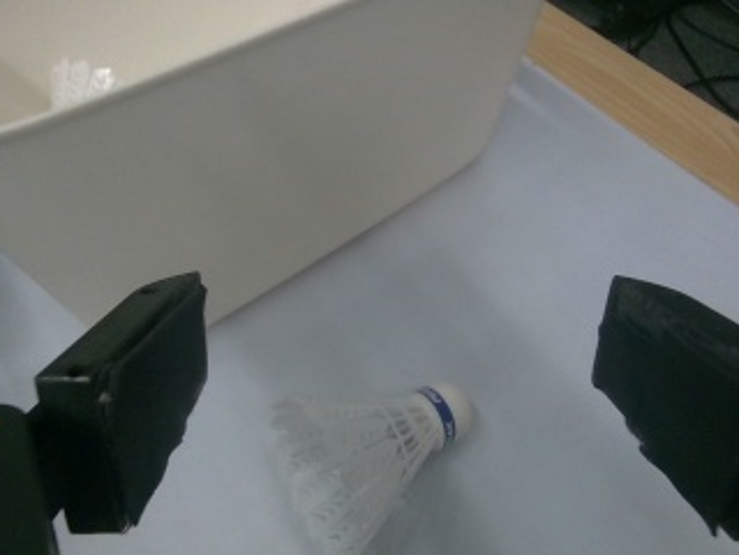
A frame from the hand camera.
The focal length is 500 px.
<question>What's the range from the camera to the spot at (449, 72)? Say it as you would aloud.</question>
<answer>twenty centimetres</answer>
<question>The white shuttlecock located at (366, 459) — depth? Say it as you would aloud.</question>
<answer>seventeen centimetres</answer>
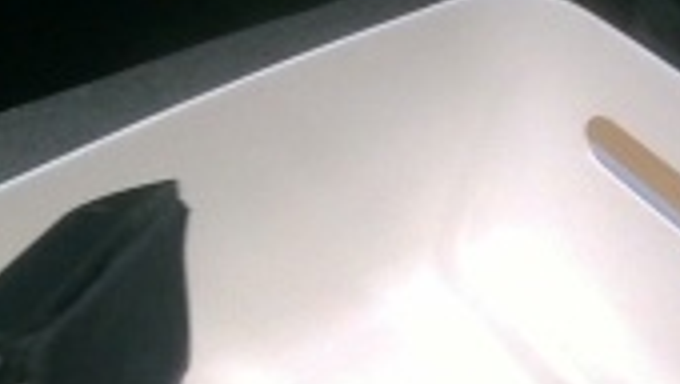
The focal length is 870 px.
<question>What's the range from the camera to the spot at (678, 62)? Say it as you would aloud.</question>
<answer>one hundred fifty centimetres</answer>
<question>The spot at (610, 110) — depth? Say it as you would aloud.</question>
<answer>thirty-two centimetres</answer>
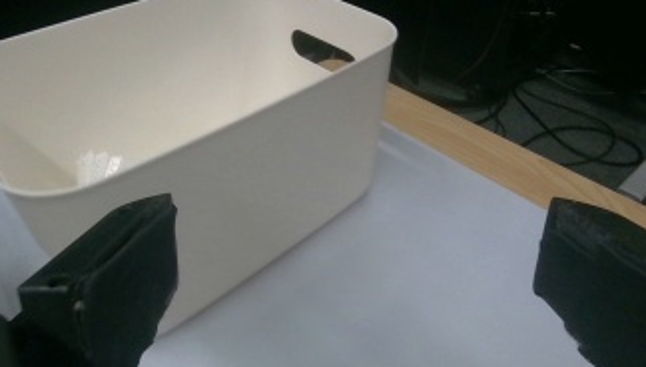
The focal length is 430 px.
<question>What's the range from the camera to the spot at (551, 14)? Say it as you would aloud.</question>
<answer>one hundred sixty-two centimetres</answer>
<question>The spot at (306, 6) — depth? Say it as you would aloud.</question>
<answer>thirty-six centimetres</answer>
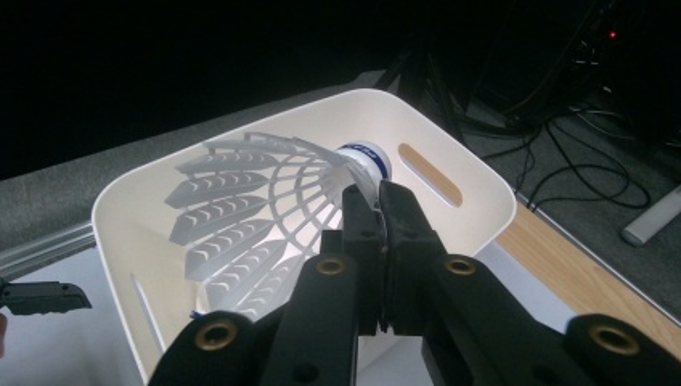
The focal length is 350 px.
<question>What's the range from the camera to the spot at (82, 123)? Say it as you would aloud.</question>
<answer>one hundred seven centimetres</answer>
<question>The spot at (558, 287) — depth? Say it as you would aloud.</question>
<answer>thirty-nine centimetres</answer>
